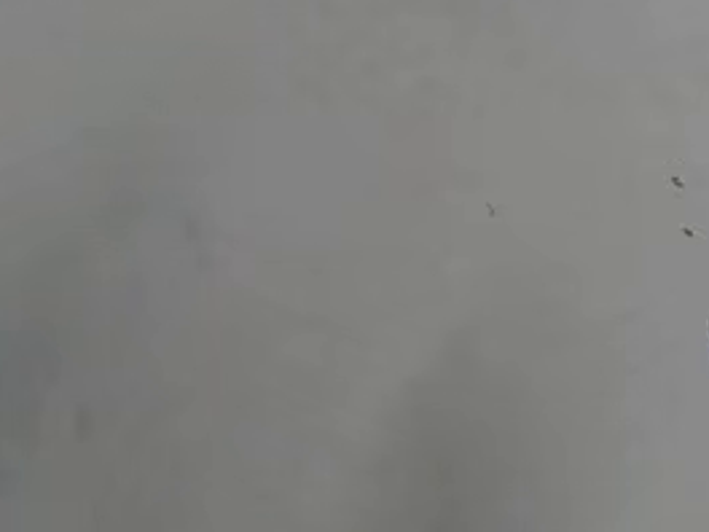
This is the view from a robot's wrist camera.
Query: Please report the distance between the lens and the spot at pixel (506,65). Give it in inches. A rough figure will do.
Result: Around 8 in
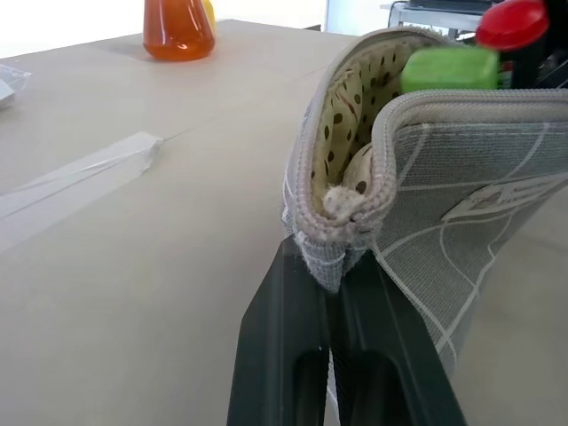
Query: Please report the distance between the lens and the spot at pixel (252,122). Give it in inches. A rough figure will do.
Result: Around 12 in
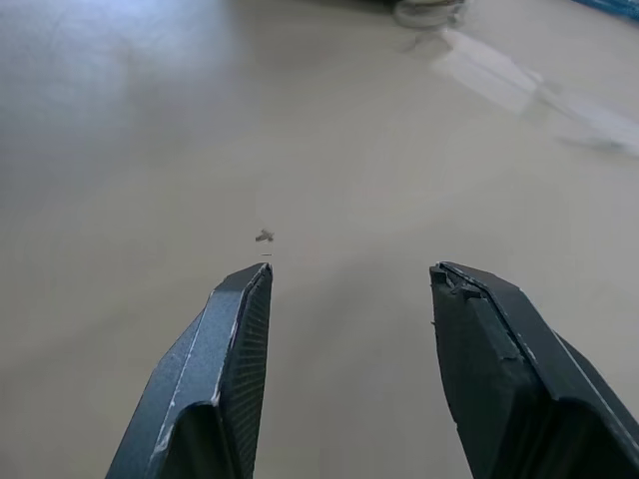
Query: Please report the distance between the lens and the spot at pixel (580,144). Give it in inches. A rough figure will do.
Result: Around 9 in
